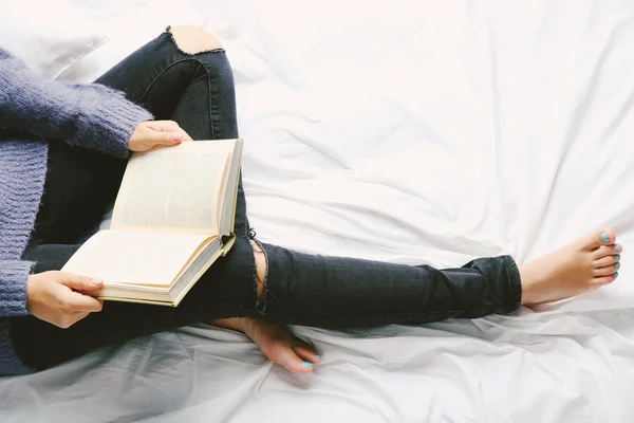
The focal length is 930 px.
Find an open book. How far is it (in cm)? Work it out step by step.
Location: (166, 222)
Opposite edges: (103, 298), (234, 140)
Apparent size = √((234 - 103)² + (298 - 140)²) = 205 px
Physical size ≈ 28.1 cm
Depth = focal length × physical size / apparent size = 930 × 28.1 / 205 = 127.5 cm
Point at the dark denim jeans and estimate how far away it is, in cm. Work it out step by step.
Location: (231, 273)
Opposite edges: (45, 184), (510, 311)
Apparent size = √((510 - 45)² + (311 - 184)²) = 482 px
Physical size ≈ 71.7 cm
Depth = focal length × physical size / apparent size = 930 × 71.7 / 482 = 138.3 cm
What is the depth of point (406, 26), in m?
1.643
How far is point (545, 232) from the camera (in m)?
1.475
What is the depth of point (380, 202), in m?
1.496
